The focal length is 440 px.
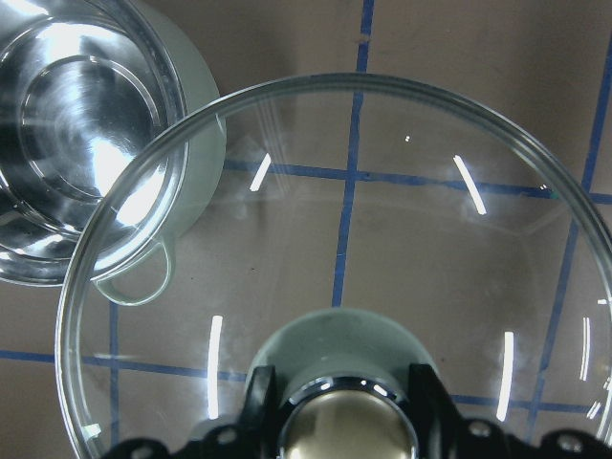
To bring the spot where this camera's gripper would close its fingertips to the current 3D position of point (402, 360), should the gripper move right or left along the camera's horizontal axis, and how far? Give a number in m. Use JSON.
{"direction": "right", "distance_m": 0.019}

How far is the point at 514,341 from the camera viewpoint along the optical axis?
47.8cm

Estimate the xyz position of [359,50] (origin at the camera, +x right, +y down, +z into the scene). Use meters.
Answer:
(0.045, -0.169, 0.424)

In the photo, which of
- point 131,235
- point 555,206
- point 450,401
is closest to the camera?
point 450,401

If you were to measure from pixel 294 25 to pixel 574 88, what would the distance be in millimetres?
276

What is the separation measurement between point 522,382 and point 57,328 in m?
0.471

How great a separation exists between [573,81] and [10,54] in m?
0.517

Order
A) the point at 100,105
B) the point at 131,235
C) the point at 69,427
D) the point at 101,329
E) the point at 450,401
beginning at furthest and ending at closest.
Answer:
the point at 101,329, the point at 100,105, the point at 131,235, the point at 69,427, the point at 450,401

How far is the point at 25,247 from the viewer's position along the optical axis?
0.368 meters

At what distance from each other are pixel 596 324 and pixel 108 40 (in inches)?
21.88

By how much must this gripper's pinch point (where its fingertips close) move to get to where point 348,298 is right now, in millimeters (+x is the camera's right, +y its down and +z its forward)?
(29, 18, 314)

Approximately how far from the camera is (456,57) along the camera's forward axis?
0.422 metres

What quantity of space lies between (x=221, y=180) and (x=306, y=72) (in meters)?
0.136

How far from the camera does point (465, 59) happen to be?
0.422 meters

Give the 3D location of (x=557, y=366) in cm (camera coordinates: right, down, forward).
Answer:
(26.8, 15.3, 48.2)

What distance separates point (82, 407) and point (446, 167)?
0.369 m

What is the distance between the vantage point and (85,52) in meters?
0.391

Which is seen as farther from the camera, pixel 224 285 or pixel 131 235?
pixel 224 285

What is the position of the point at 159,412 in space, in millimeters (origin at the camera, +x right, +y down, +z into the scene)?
(-176, 214, 508)

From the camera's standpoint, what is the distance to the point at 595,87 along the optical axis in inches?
16.65

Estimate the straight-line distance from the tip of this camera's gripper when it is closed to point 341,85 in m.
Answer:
0.122

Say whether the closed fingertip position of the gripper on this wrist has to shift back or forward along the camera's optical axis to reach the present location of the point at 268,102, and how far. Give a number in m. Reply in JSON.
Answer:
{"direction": "forward", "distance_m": 0.030}

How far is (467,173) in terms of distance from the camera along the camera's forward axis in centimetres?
44.3

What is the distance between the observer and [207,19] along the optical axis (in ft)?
1.387

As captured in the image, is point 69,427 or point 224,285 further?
point 224,285

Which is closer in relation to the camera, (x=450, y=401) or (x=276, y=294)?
(x=450, y=401)

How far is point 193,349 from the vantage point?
49.2 centimetres
